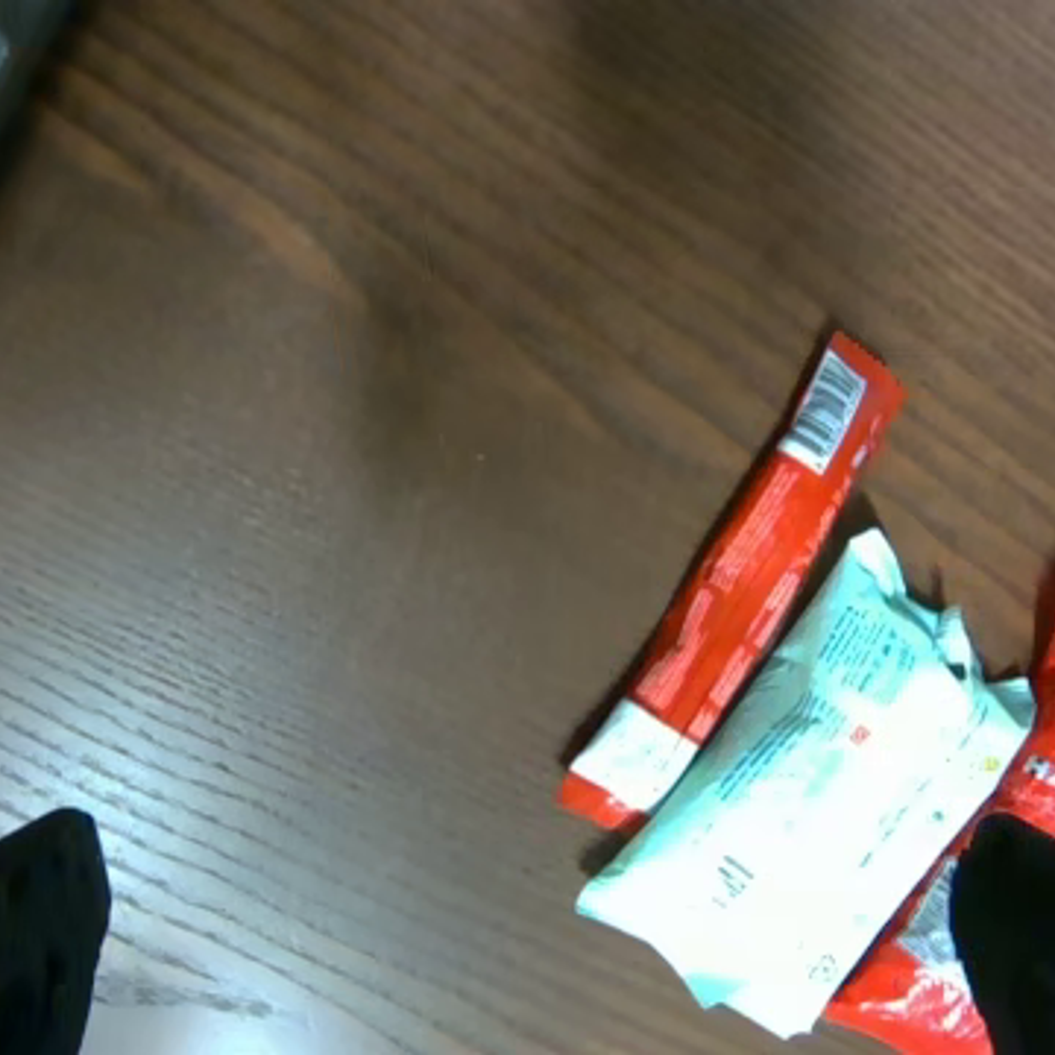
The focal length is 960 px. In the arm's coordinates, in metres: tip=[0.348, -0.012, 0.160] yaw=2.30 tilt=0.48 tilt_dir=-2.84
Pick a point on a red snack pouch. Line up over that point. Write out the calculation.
Red snack pouch: pixel (713, 634)
Where the gripper would land: (385, 639)
Error right in the image ~ 0.091 m
Error up in the image ~ 0.002 m
Image right, in the arm's axes = (cos(yaw), sin(yaw)) = (cos(2.30), sin(2.30)) = (-0.666, 0.746)
Image up, in the arm's axes = (-sin(yaw), cos(yaw)) = (-0.746, -0.666)
Move = error right * image right + error up * image up = 0.091 * (-0.666, 0.746) + 0.002 * (-0.746, -0.666) = (-0.062, 0.067) m
Target = tip + move = (0.348, -0.012) + (-0.062, 0.067) = (0.286, 0.055) m
Length of the move = sqrt((-0.062)**2 + 0.067**2) = 0.091 m
Lined up already (within 0.02 m)? 0.091 >= 0.02, so no
